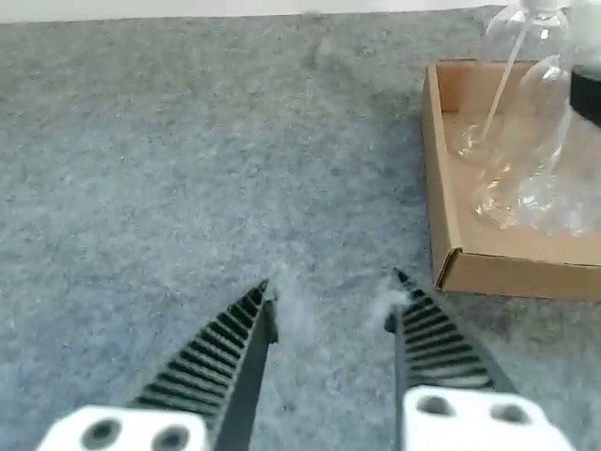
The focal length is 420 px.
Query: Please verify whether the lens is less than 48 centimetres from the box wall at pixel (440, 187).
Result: yes
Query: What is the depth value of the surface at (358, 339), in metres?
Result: 0.219 metres
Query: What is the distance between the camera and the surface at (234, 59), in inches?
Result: 14.7 inches
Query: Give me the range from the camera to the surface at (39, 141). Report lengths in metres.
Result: 0.325 metres
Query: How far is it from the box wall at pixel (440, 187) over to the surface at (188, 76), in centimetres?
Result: 24.1 centimetres
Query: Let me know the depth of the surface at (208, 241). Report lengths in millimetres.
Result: 260 millimetres
